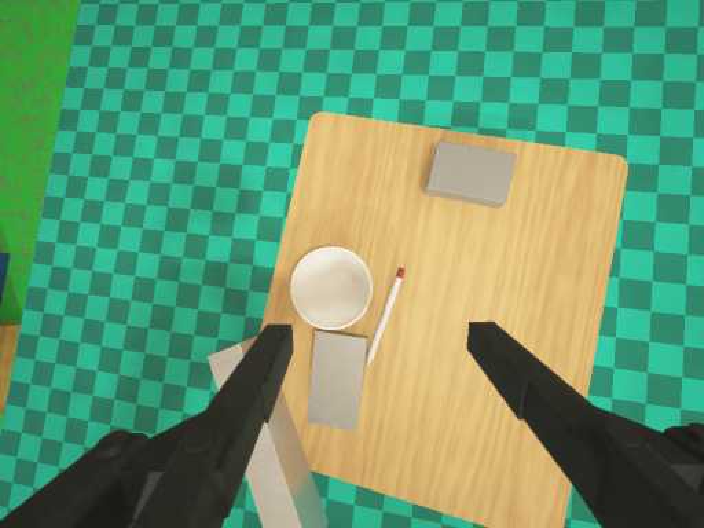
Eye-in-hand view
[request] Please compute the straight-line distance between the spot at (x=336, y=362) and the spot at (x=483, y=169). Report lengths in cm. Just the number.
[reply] 26.6
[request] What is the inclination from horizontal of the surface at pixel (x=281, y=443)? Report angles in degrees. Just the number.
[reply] 89
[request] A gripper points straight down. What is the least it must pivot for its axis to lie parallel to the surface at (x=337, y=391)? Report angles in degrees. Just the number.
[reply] 79
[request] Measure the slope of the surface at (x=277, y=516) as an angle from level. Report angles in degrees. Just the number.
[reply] 0
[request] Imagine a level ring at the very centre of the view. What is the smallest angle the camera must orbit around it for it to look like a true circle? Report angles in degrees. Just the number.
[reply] 8
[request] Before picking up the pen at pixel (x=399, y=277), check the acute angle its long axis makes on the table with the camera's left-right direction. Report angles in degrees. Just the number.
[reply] 70
